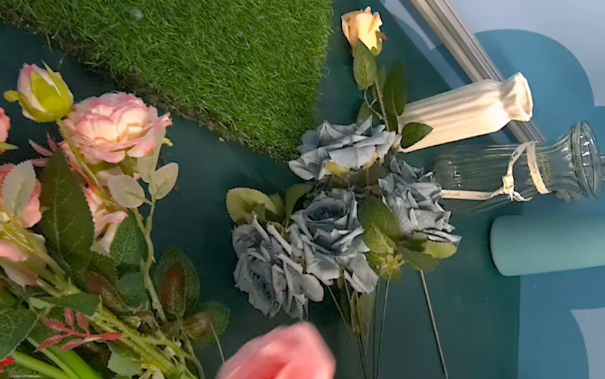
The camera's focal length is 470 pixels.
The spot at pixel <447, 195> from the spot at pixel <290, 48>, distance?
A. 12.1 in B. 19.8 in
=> A.
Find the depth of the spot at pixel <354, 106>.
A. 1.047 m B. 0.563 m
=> B.
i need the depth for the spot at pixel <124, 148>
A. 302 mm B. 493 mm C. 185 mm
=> A.
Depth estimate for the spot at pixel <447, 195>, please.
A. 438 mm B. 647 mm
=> B.
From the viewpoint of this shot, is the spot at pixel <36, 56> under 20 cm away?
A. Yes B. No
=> B.
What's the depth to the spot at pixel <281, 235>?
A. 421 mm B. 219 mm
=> A.
